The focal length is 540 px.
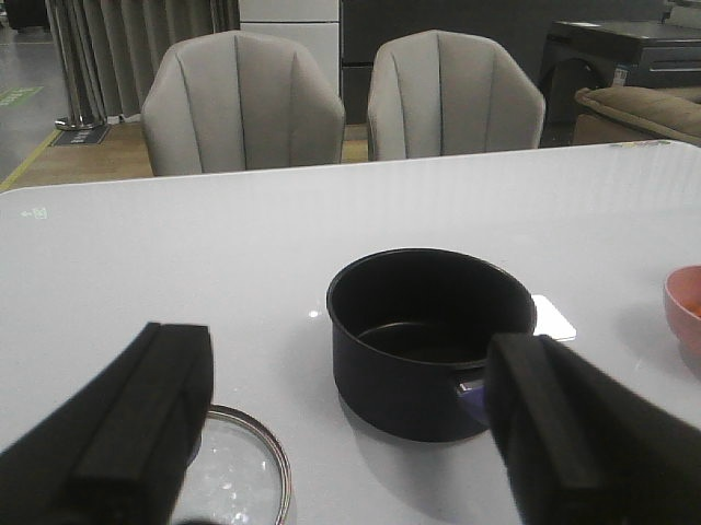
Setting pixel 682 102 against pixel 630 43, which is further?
pixel 630 43

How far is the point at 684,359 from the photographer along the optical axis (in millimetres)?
505

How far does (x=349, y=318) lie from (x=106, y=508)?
1.455 ft

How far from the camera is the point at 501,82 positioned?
4.653 feet

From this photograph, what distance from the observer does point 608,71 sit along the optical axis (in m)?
2.022

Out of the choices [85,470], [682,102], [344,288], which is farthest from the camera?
[682,102]

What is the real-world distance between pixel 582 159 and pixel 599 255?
387mm

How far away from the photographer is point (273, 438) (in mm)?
418

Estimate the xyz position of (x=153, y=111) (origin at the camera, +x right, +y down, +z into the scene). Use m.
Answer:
(-0.458, -0.295, 1.251)

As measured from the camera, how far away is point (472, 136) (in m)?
1.473

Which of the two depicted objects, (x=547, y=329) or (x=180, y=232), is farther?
(x=180, y=232)

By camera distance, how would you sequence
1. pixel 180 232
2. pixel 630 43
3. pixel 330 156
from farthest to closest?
1. pixel 630 43
2. pixel 330 156
3. pixel 180 232

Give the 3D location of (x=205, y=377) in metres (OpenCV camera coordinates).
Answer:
(-0.028, 0.026, 0.102)

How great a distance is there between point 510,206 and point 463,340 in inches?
14.35

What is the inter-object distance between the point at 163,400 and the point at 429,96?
143.8 cm

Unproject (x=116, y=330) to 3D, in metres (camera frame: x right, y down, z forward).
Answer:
(-0.239, 0.094, 0.550)

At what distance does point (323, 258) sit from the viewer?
682 mm

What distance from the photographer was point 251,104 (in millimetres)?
1387

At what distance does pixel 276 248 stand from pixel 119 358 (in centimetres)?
61.5

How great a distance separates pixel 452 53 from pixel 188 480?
1300mm

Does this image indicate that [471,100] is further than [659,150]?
Yes

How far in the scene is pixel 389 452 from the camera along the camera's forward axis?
1.365ft

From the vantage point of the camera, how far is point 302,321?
565 mm
